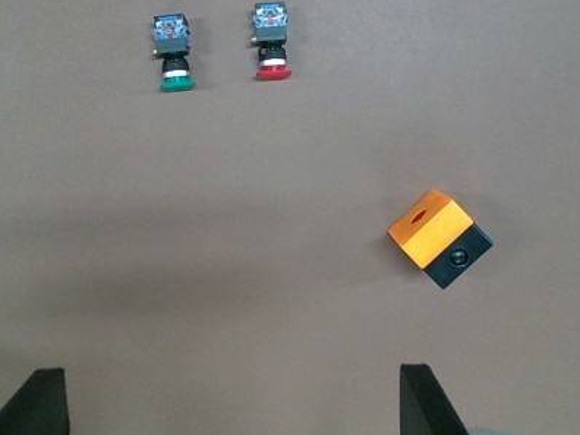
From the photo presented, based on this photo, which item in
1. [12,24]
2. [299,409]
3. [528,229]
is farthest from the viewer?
[299,409]

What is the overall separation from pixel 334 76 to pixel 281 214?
0.167 metres

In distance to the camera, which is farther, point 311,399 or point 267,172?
point 311,399

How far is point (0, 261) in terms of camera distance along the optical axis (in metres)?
0.660

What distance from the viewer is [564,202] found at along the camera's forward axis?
2.153ft

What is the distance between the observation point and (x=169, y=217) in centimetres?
65.3

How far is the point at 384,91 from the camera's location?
2.056ft

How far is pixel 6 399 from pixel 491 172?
2.090ft

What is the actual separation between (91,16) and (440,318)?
1.733ft

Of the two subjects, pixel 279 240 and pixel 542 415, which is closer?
pixel 279 240

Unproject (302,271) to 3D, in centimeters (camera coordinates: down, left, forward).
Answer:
(6.2, -1.4, 66.9)

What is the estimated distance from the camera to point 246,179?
645 millimetres

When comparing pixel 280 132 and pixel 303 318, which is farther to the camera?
pixel 303 318

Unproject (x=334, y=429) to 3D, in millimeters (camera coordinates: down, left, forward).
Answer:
(257, -53, 712)

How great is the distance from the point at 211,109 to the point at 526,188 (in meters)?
0.369

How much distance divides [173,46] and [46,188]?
0.735ft

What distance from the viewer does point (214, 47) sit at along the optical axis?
2.013 ft

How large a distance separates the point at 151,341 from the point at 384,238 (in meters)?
0.302

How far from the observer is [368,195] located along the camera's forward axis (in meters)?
0.651

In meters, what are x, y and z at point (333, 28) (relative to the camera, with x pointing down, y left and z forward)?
(-0.208, -0.047, 0.611)

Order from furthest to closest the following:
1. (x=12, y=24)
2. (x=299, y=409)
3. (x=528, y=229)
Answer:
(x=299, y=409), (x=528, y=229), (x=12, y=24)

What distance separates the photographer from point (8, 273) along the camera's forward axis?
2.176 feet

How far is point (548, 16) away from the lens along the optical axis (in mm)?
612
